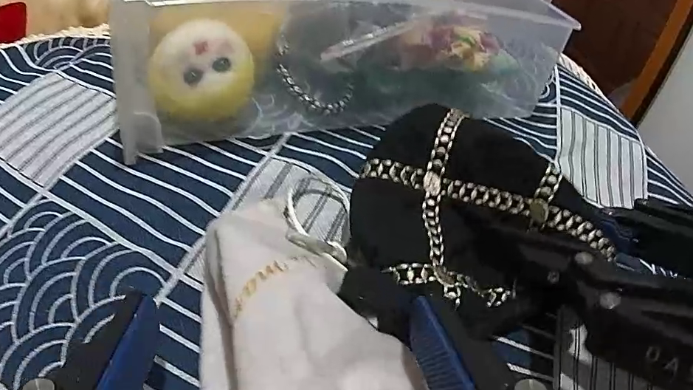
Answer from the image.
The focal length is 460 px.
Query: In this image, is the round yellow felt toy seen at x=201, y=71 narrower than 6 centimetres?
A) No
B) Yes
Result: B
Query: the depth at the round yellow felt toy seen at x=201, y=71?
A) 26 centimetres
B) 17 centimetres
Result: B
